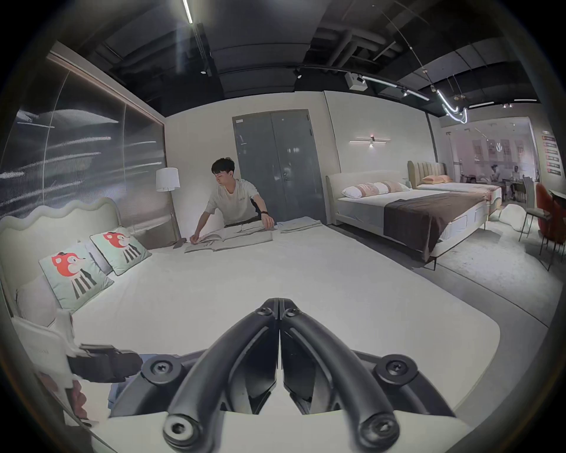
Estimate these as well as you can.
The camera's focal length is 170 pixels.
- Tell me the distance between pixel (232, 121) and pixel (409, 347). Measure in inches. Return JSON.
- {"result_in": 135.0}
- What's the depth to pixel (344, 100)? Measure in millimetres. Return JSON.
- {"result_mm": 2753}
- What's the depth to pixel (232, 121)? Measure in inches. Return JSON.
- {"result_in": 101.7}
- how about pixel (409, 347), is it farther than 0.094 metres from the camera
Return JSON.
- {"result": true}
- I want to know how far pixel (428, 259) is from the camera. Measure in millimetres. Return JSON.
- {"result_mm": 1096}
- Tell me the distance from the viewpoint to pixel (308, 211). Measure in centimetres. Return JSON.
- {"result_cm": 312.9}
